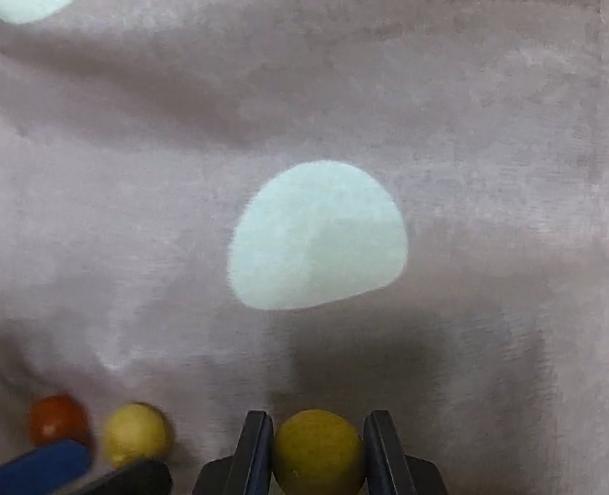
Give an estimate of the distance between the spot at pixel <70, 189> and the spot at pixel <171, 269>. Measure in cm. 6.5
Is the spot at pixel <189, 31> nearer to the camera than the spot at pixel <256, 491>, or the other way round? spot at pixel <256, 491>
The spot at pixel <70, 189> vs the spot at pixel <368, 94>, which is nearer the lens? spot at pixel <368, 94>
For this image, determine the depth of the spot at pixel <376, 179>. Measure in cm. 17.2
